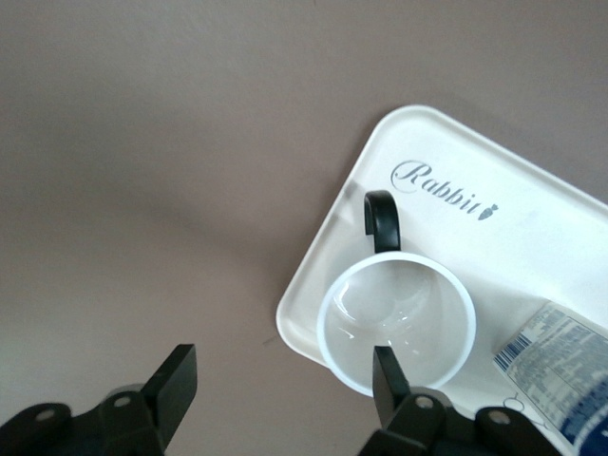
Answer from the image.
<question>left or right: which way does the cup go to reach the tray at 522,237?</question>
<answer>Right.</answer>
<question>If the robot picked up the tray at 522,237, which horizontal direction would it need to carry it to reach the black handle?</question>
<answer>Left.</answer>
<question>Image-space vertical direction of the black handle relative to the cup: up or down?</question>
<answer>Up.</answer>
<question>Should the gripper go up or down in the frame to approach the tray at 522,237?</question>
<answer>Up.</answer>
